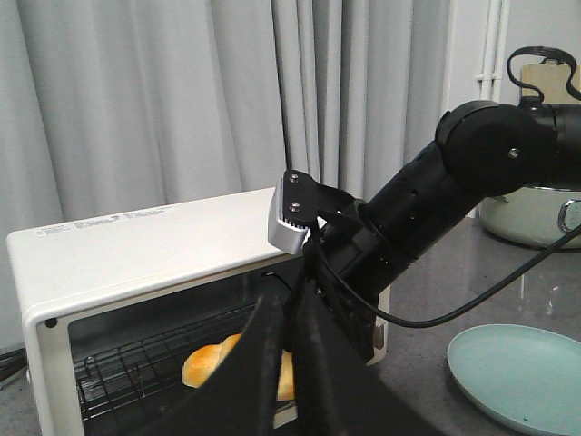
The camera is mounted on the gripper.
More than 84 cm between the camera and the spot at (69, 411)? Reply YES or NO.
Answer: NO
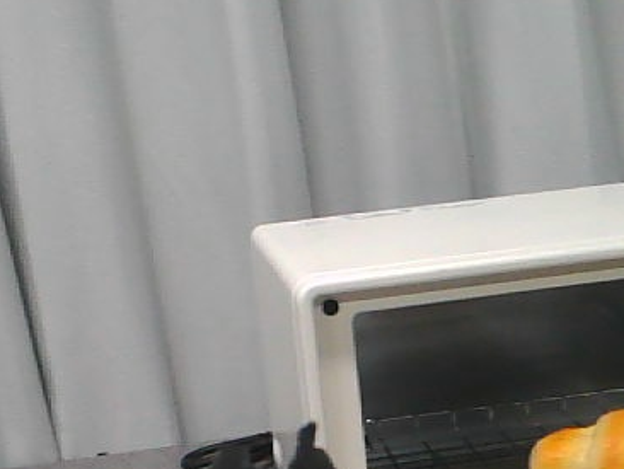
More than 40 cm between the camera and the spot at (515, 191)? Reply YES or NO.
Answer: YES
